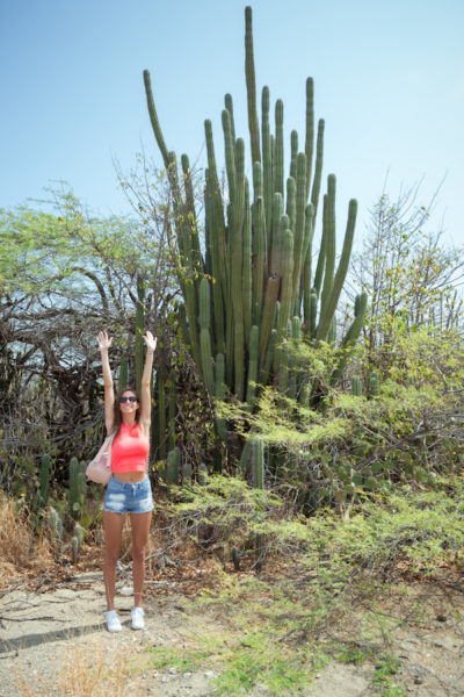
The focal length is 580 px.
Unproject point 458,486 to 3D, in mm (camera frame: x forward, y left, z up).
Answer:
(4285, -1669, -1012)

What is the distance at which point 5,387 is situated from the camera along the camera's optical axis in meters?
7.38

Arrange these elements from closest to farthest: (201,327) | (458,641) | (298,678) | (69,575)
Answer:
(298,678) < (458,641) < (69,575) < (201,327)

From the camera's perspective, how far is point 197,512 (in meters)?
4.58

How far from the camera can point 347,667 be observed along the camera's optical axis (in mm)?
3105

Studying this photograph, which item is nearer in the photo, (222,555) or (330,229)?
(222,555)

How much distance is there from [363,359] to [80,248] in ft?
11.6

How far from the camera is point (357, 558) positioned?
4113 millimetres

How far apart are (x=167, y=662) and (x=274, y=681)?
25.2 inches

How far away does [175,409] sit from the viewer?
21.3ft

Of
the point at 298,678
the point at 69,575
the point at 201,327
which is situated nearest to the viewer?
the point at 298,678

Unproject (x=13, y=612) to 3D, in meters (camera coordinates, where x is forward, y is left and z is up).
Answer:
(3.86, 1.45, -1.75)

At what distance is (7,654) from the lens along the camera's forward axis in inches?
128

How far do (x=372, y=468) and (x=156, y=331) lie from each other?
2917mm

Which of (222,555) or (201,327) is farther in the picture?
(201,327)

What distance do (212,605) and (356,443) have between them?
1874 mm

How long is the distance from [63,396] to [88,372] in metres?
0.46

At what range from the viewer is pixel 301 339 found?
5.55 m

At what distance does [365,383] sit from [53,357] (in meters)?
3.76

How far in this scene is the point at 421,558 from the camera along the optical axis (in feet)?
11.4

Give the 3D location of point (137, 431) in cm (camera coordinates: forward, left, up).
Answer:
(362, 59, -52)

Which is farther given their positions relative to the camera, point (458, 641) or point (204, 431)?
point (204, 431)

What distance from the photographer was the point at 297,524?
3871mm
